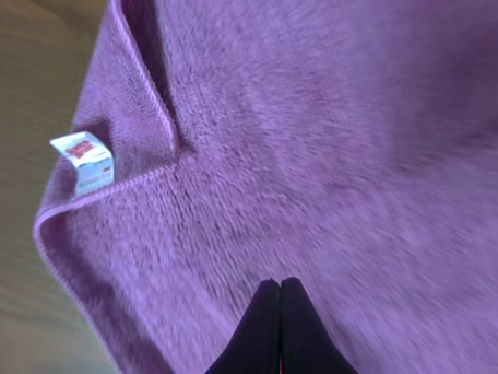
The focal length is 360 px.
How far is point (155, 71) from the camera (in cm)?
17.7
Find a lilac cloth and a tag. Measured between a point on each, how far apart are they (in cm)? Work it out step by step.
Lilac cloth: at (362, 129), depth ≈ 16.6 cm
Tag: at (83, 149), depth ≈ 18.5 cm
Offset across the image ≈ 14.2 cm
Depth offset = 18.5 − 16.6 = 1.9 cm
Distance = √(offset across the image² + depth offset²) = √(14.2² + 1.9²) = 14.3 cm
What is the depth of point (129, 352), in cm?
20.7
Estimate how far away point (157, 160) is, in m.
0.185
